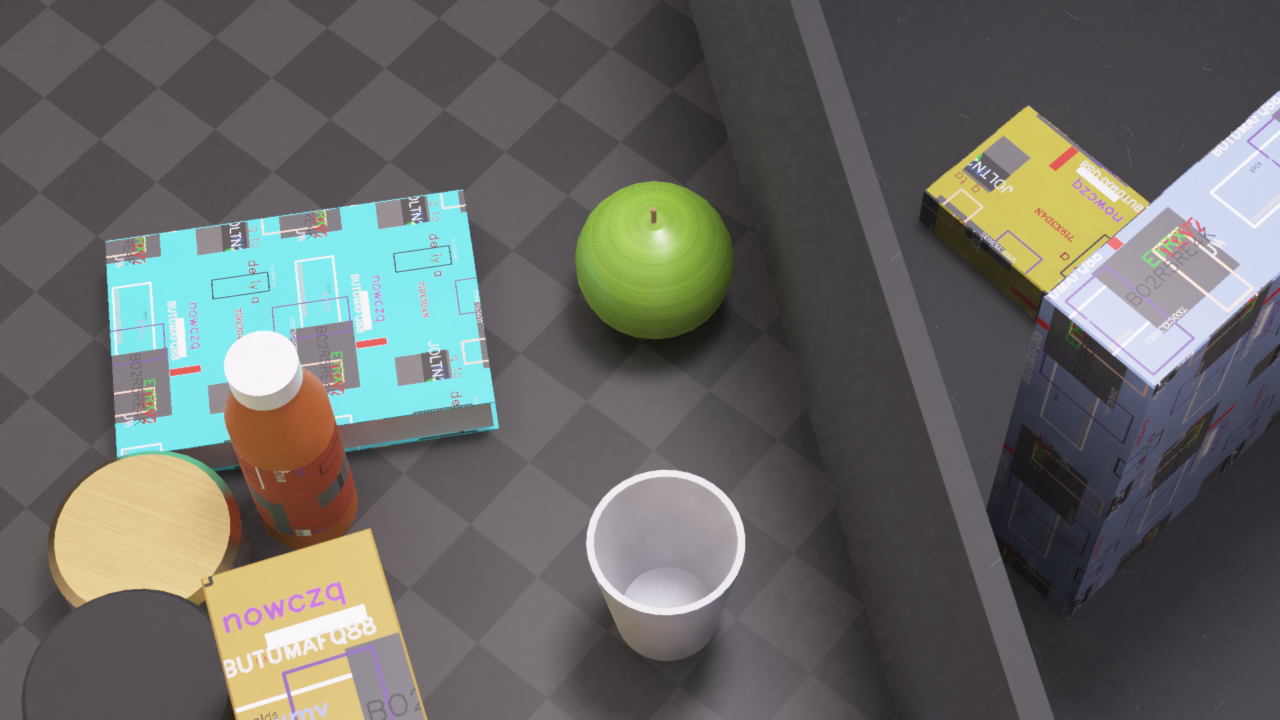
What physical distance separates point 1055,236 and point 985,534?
314 mm

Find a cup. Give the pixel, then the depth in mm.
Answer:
(666, 560), 1013 mm

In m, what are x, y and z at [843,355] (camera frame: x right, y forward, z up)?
(0.084, 0.940, 0.002)

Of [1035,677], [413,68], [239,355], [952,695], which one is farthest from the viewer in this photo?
[413,68]

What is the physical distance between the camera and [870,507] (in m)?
0.949

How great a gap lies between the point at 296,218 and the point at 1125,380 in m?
0.432

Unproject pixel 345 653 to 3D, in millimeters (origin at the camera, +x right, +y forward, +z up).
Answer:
(-98, 760, -98)

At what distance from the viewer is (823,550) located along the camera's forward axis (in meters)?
1.025

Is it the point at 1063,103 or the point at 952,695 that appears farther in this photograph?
the point at 1063,103

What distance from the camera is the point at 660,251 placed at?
1.026 m

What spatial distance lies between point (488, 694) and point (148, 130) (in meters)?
0.351

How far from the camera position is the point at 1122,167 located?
1.119 meters

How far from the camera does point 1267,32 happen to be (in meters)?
1.157

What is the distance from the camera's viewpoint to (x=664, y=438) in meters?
1.054

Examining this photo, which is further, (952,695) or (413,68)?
(413,68)

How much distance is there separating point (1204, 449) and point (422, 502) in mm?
348

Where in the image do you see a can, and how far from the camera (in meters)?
[146,529], 0.997 meters

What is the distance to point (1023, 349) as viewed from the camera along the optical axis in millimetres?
1070

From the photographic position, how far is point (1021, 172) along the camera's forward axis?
3.562ft
